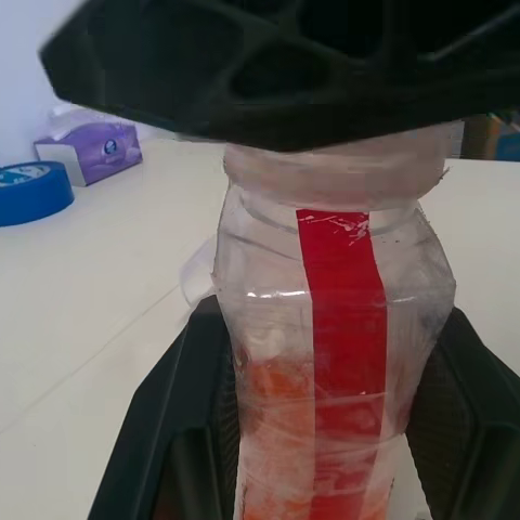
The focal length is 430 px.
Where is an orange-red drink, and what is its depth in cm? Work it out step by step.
Pixel: (278, 402)
Edges: (227, 328), (446, 321)
Apparent size = √((446 - 227)² + (328 - 321)²) = 219 px
Actual size ≈ 3.3 cm
Depth = focal length × actual size / apparent size = 430 × 3.3 / 219 = 6.5 cm
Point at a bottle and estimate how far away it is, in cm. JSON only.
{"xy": [333, 358], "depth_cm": 6.2}
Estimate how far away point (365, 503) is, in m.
0.079
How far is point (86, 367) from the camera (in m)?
0.283
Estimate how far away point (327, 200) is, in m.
0.060
